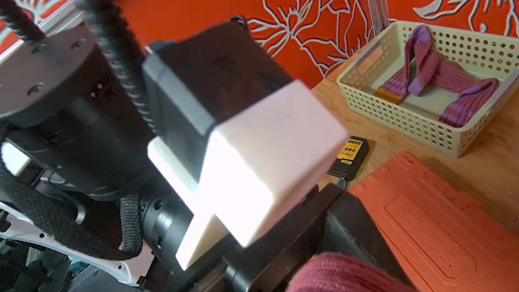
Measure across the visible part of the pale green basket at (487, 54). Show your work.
Actual size ≈ 23.4 cm
Edge pixels: (405, 134), (454, 28)
Apparent size = √((454 − 405)² + (134 − 28)²) = 117 px
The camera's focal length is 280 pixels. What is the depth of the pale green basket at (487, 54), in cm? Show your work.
Distance = focal length × actual size ÷ apparent size = 280 × 23.4 ÷ 117 = 56.0 cm
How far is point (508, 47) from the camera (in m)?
0.506
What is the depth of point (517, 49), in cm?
49.8
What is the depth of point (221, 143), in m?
0.068
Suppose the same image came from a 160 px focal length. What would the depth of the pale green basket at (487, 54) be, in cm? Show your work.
Distance = focal length × actual size ÷ apparent size = 160 × 23.4 ÷ 117 = 32.0 cm
